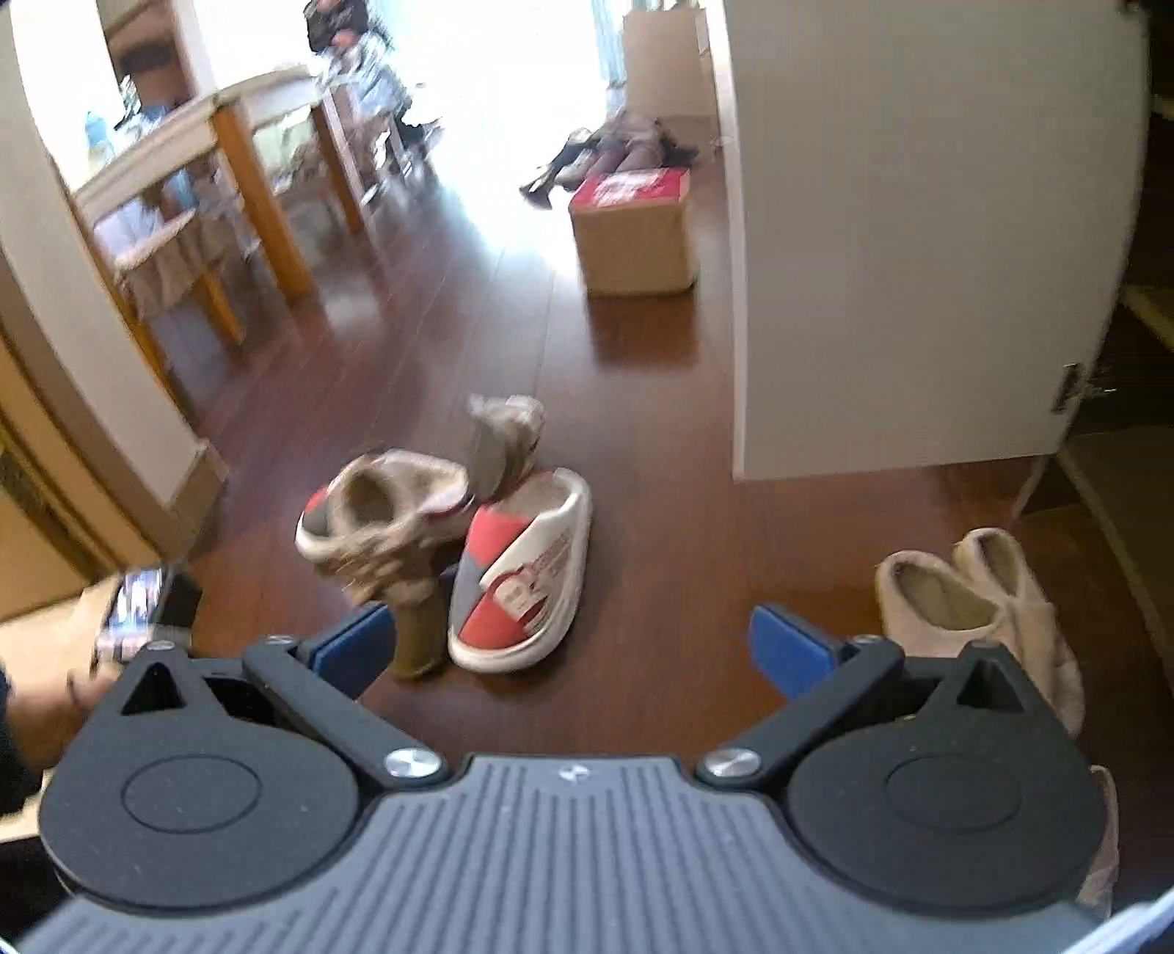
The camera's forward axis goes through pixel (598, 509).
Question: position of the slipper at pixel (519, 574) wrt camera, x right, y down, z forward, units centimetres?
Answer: [-6.3, 8.2, 51.8]

